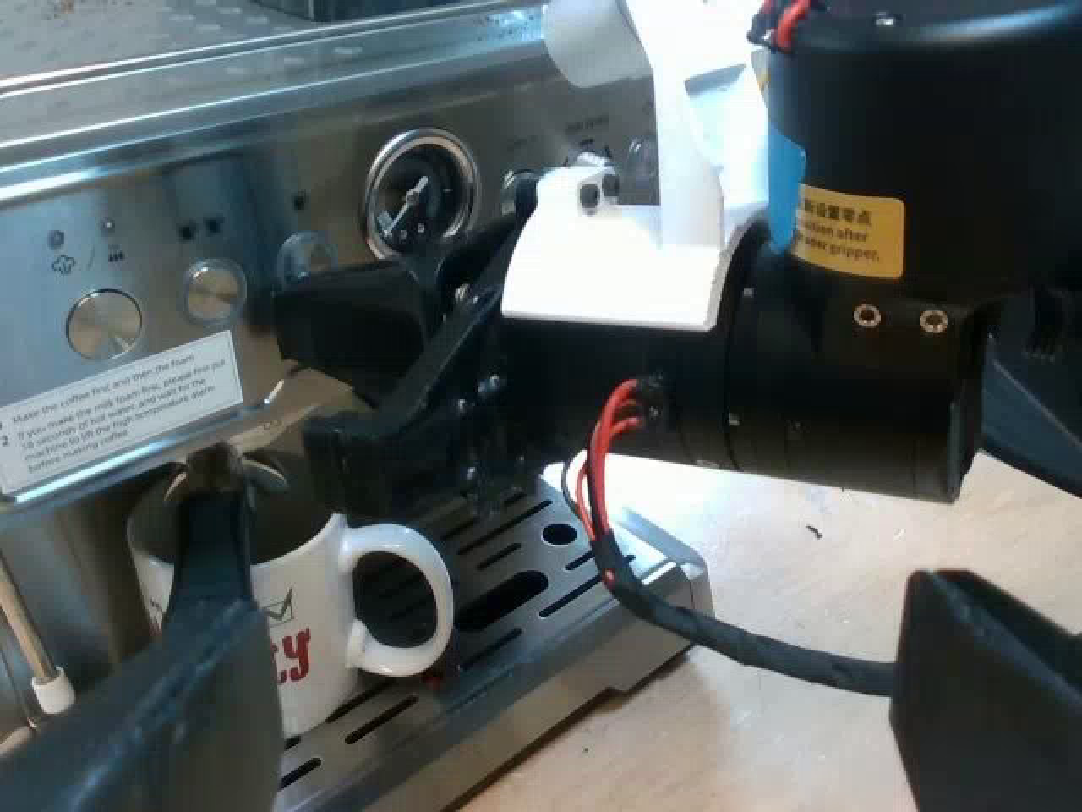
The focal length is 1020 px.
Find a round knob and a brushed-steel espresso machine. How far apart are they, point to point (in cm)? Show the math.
Round knob: at (103, 320), depth ~ 26.7 cm
Brushed-steel espresso machine: at (205, 153), depth ~ 26.8 cm
Offset across the image ~ 5.1 cm
Depth offset = 26.8 - 26.7 = 0.1 cm
Distance = sqrt(offset across the image**2 + depth offset**2) = sqrt(5.1**2 + 0.1**2) = 5.1 cm
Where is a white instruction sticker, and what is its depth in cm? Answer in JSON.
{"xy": [76, 423], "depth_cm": 27.4}
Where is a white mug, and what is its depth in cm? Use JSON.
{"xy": [301, 570], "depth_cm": 38.5}
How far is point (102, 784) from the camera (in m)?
0.078
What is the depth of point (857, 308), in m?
0.200
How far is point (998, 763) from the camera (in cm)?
9.8
